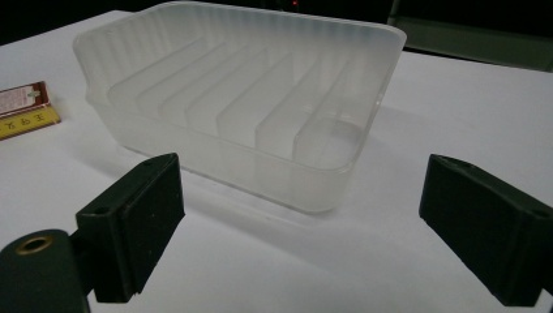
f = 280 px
[request] camera to pixel <197, 258> distance pls
Reply in plain English.
[reply] The photo places pixel <197, 258> at a depth of 17.9 centimeters.
[request] Check: pixel <270, 128> nearer than 42 centimeters to camera? True or false?
[reply] True
[request] Taking depth into account, what's the distance between pixel <189, 192> and pixel <131, 140>? Reply in plain English.
[reply] Going straight from pixel <189, 192> to pixel <131, 140> covers 7.1 centimeters.
[request] From where the camera stands, is pixel <406, 254> or pixel <64, 240> closer? Reply in plain English.
[reply] Comparing pixel <406, 254> with pixel <64, 240>, the nearer to the camera is pixel <64, 240>.
